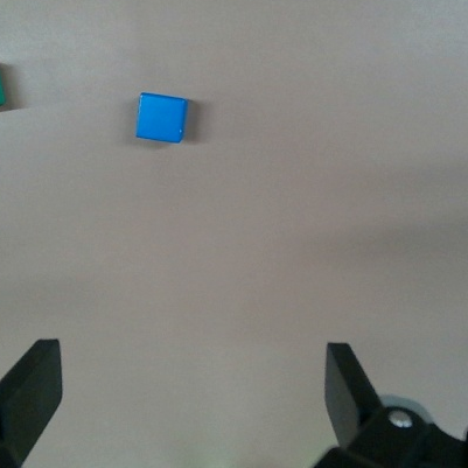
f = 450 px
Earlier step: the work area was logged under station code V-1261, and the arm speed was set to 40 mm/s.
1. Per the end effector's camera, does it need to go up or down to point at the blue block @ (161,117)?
Up
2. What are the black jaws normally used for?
gripping and picking up objects
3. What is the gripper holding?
nothing
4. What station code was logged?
The station code logged was V-1261.
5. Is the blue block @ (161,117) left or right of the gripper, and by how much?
Left: 2.3 inches
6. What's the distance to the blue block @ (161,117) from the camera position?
19.6 inches
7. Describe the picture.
A blue block sits on a plain greyish-beige surface, with part of a green object at the left edge and two black gripper jaws at the bottom.
